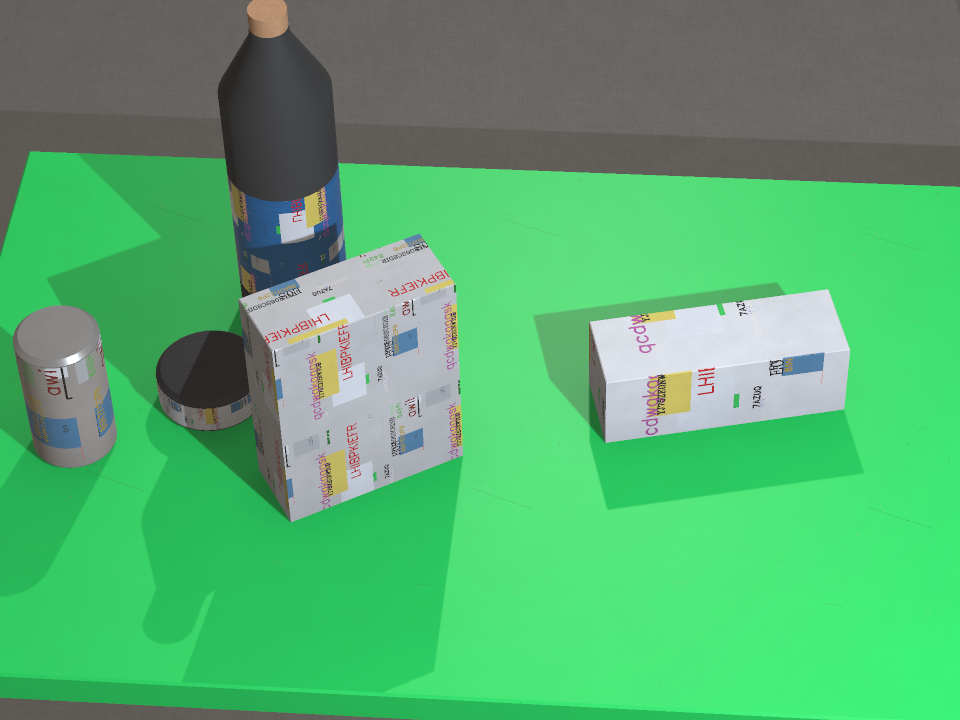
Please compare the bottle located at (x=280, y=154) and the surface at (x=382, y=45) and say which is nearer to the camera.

bottle located at (x=280, y=154)

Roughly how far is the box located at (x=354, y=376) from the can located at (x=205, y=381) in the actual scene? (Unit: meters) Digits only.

0.18

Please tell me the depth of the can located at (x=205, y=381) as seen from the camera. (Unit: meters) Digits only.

2.23

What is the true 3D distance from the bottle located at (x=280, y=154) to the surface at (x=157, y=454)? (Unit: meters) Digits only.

0.26

